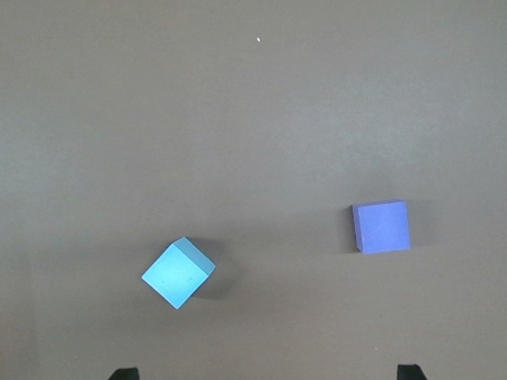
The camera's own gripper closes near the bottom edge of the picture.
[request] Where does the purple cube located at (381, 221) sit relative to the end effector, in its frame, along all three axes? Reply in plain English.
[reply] 116 mm to the right, 8 mm up and 373 mm forward, relative to the hand.
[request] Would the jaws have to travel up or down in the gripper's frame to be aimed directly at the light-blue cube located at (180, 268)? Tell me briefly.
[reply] It's down in the gripper's frame.
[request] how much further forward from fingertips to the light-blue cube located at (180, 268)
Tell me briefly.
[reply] The light-blue cube located at (180, 268): 374 mm.
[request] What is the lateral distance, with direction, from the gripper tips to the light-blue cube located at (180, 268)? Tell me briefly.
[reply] Something like 131 mm to the left.
